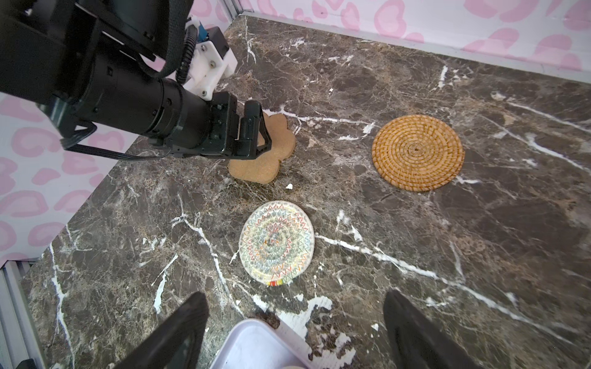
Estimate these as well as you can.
Q: the whitish woven coaster at pixel (276, 243) broader than 0.25 metres
A: No.
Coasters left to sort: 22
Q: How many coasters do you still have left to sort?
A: 22 coasters
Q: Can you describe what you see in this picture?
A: A black robot arm with a gripper reaches over a brown mat on a dark marble-patterned table, with two round woven mats, part of a pale container at the bottom edge, and pink patterned panels behind.
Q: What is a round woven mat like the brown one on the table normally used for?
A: It is normally used under cups or dishes to protect the table surface.
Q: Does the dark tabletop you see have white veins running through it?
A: Yes, the dark tabletop has white veins running through it.
